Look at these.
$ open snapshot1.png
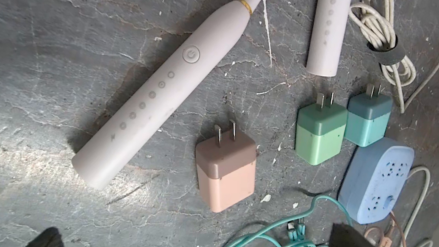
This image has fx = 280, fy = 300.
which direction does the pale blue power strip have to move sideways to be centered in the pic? Left
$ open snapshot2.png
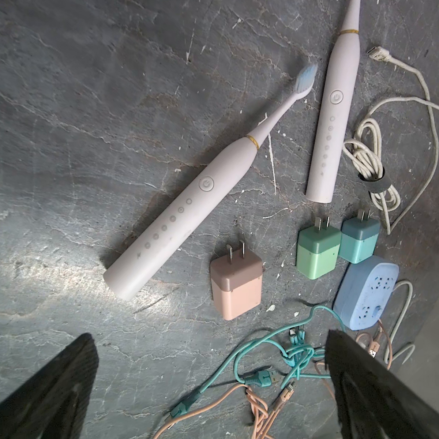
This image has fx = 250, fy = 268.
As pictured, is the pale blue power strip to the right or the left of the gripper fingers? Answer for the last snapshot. Right
